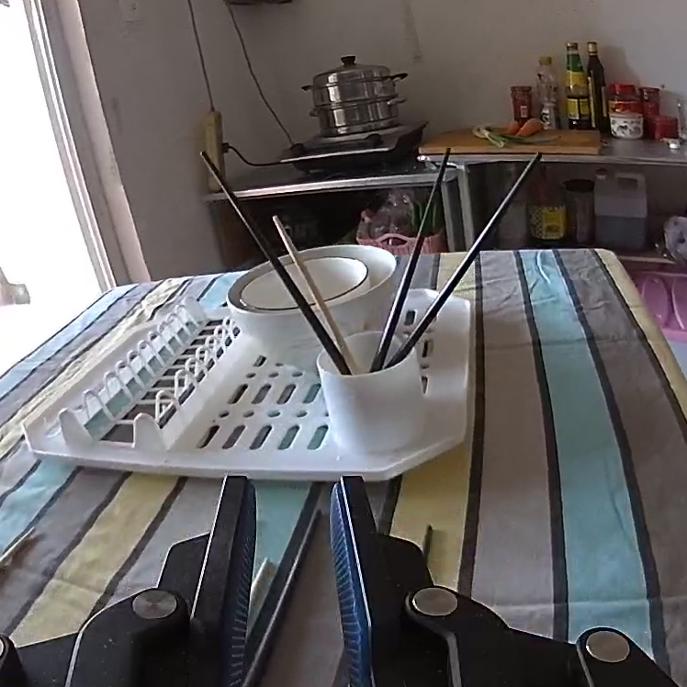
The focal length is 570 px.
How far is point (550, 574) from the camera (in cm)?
26.2
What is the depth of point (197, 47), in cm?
149.2
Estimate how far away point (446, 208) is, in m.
1.29
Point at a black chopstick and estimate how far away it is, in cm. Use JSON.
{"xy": [330, 347], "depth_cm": 39.1}
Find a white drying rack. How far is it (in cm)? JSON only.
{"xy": [182, 418], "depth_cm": 45.7}
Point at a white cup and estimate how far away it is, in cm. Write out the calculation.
Pixel: (376, 414)
Edges: (325, 400), (421, 385)
Span in pixels = √((421 - 325)² + (400 - 385)²) = 97 px
Actual span ≈ 6.3 cm
Distance from the camera = focal length × actual span / span in pixels = 570 × 6.3 / 97 = 37.0 cm
